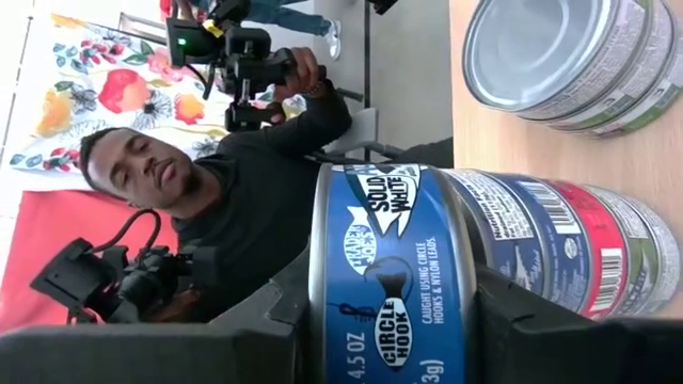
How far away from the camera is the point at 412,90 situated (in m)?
1.778

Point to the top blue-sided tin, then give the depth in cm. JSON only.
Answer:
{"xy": [390, 280], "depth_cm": 7.3}

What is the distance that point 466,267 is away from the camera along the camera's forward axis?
0.074 meters

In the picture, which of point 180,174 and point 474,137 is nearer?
point 474,137

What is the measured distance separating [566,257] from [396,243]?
96mm

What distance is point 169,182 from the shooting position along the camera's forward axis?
61.2cm

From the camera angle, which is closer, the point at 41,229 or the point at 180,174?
the point at 180,174

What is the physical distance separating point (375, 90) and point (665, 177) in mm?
1984

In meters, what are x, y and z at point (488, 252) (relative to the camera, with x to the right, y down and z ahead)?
(0.048, 0.020, 0.117)

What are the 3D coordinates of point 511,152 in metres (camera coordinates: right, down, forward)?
(0.137, -0.035, 0.286)

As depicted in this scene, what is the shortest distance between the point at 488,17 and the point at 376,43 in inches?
82.82

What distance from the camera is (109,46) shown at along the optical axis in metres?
1.954

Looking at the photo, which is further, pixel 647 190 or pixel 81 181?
pixel 81 181

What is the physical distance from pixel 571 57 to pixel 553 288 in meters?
0.108

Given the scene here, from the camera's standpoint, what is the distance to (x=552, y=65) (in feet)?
0.555

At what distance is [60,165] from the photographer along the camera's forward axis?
5.592 ft

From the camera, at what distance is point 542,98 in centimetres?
17.3

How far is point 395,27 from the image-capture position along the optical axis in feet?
6.452
